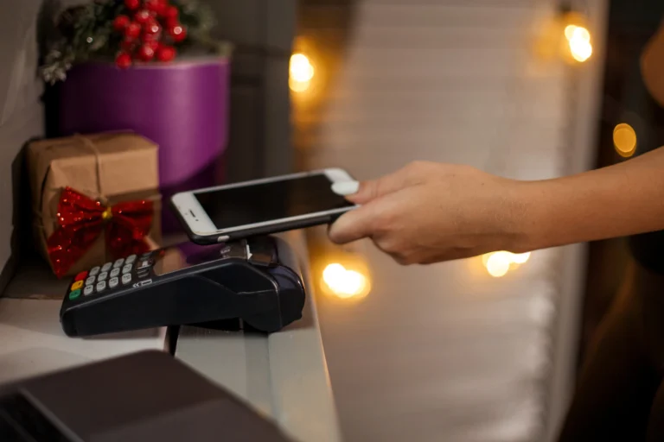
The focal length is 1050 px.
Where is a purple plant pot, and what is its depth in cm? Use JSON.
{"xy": [157, 115], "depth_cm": 85.6}
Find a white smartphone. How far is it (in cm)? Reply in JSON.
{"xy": [262, 206], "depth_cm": 79.0}
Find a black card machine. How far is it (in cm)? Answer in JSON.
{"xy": [188, 288], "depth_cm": 69.2}
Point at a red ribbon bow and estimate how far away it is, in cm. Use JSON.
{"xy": [92, 224], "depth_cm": 77.2}
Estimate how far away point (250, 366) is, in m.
0.68
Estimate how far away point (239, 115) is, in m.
1.03
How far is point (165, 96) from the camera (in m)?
0.85
